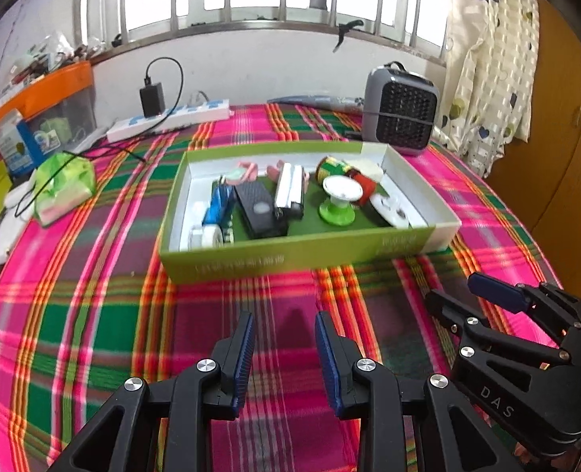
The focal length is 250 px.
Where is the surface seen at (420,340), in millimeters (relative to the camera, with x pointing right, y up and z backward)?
(90, -69, -139)

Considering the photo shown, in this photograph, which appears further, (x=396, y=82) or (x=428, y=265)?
(x=396, y=82)

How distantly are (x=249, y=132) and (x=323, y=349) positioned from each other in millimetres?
334

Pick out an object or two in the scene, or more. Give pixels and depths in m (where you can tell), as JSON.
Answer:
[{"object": "green-and-white spool", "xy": [337, 203], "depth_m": 0.203}, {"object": "black case", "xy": [259, 209], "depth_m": 0.184}, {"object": "grey heater", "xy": [400, 107], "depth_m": 0.282}, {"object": "silver bar", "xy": [290, 190], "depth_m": 0.191}, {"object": "green packet", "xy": [65, 185]}, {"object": "power strip", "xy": [171, 117], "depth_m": 0.375}]

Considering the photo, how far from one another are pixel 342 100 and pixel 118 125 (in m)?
0.466

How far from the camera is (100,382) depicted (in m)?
0.100

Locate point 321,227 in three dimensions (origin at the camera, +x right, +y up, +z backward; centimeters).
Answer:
(2.7, 0.8, -20.7)

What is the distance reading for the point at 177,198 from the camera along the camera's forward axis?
0.190 metres

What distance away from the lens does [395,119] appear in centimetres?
29.5

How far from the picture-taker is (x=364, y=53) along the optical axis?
0.536 metres

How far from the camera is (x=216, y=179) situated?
0.252m

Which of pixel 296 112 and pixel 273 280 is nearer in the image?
pixel 273 280

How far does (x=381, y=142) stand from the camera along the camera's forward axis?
318 millimetres

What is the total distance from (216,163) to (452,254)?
0.258 meters

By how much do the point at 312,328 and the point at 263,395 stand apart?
0.169ft

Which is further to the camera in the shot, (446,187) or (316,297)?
(446,187)

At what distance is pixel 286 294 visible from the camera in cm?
16.0

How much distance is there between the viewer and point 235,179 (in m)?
0.214
